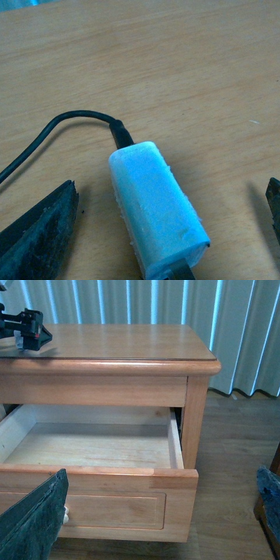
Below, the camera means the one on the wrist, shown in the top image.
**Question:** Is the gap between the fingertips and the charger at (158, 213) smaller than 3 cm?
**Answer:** yes

